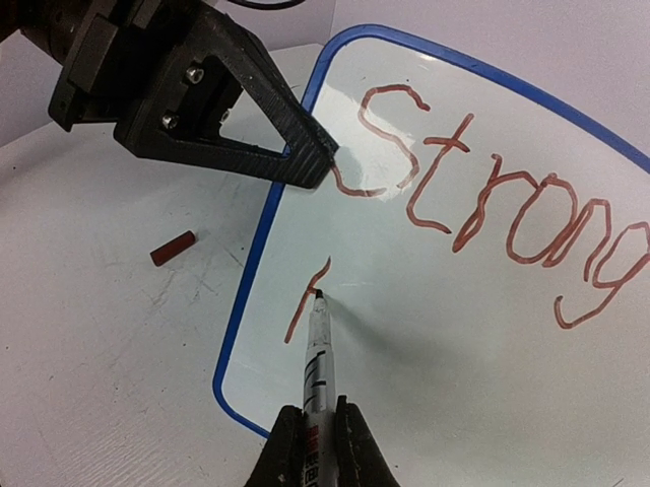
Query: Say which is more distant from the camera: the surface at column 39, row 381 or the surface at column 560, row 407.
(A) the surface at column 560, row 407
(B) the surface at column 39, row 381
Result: (B) the surface at column 39, row 381
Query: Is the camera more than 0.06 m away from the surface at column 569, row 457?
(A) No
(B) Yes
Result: (B) Yes
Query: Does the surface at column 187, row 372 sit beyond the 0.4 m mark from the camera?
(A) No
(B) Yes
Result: (A) No
